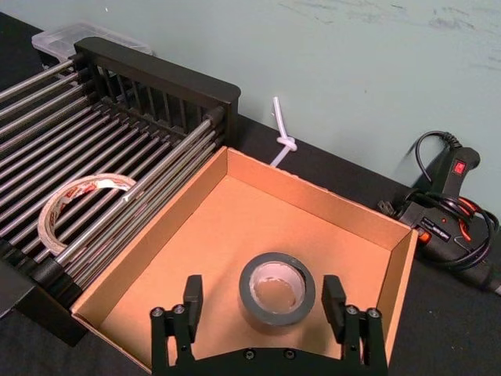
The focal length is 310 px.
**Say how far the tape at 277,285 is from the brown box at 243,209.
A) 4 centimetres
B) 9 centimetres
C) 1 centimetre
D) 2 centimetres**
B)

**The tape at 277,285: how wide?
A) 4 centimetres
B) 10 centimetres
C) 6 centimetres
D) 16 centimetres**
C)

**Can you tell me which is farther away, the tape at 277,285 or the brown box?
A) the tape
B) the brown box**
B)

